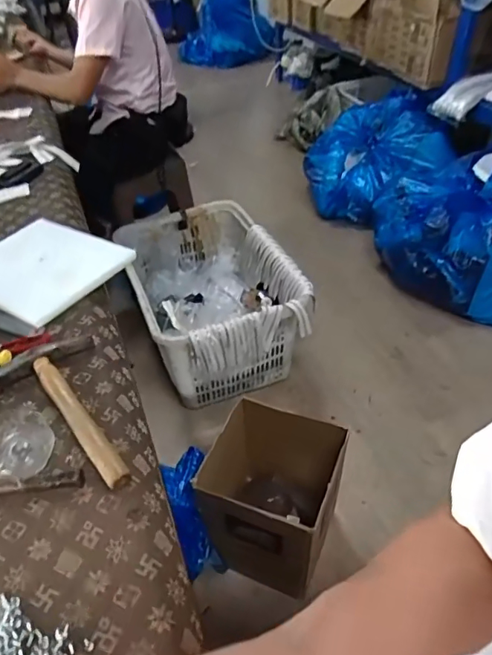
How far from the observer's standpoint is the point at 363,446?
4.465ft

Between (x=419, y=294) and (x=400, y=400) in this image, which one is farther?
(x=419, y=294)

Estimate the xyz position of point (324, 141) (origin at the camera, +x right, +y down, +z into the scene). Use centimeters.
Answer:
(34.6, -82.7, 240.0)

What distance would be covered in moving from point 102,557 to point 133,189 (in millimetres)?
1518

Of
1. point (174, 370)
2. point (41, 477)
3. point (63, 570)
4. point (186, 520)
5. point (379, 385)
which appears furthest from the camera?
point (379, 385)

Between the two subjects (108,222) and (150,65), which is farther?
(108,222)

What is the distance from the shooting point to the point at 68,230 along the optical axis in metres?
0.804

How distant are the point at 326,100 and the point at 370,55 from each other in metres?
0.266

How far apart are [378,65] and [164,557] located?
8.881 ft

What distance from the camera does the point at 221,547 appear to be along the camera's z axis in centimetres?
102.1

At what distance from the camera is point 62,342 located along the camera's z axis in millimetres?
619

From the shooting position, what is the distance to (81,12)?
4.376ft

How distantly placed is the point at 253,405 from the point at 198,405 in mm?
443

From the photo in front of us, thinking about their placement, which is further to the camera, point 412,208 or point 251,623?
point 412,208

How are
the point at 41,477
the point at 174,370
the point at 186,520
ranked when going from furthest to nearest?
the point at 174,370, the point at 186,520, the point at 41,477

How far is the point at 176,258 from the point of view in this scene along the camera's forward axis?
1753mm

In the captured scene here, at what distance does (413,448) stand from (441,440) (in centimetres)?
7.9

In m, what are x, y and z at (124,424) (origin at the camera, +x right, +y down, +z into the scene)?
(-0.139, 0.113, 0.537)

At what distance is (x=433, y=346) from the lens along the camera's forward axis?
1.639 metres

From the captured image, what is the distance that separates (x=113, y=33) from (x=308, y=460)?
1.198 metres

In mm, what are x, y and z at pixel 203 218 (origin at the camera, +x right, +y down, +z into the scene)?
(-154, -358, 1728)

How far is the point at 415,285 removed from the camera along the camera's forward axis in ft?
5.807

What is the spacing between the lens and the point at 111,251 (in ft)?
2.513
